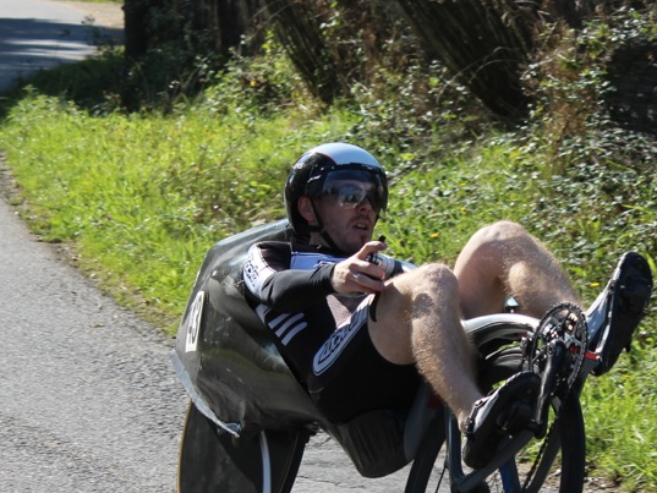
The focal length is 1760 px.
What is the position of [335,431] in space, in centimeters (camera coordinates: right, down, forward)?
(2, 54, 511)

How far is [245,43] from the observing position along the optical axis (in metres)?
16.9

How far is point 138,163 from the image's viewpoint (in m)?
13.4

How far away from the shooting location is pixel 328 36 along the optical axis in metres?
14.9

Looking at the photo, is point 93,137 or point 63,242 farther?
point 93,137

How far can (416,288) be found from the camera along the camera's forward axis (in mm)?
4706

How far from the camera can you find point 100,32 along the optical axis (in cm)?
2443

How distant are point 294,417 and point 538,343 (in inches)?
45.1

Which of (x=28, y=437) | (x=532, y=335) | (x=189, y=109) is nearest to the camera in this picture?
(x=532, y=335)

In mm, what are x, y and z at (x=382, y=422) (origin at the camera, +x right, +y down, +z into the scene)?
(154, 506, 5031)

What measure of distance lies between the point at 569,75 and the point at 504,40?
1.40 metres

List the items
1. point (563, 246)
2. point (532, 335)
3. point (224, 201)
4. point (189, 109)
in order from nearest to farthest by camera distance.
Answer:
point (532, 335), point (563, 246), point (224, 201), point (189, 109)

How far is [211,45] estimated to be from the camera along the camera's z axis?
58.4 ft

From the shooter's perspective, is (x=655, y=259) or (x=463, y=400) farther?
(x=655, y=259)

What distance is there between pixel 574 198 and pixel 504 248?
4.48m

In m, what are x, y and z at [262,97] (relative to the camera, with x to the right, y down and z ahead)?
(-0.59, -1.34, 15.98)

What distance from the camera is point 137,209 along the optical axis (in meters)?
11.9

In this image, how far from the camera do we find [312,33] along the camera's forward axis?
15.2 m

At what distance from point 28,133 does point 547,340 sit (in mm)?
12081

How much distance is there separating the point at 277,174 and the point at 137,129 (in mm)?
3320

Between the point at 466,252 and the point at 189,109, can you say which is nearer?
the point at 466,252

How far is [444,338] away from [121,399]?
337cm

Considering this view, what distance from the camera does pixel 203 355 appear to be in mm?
5707
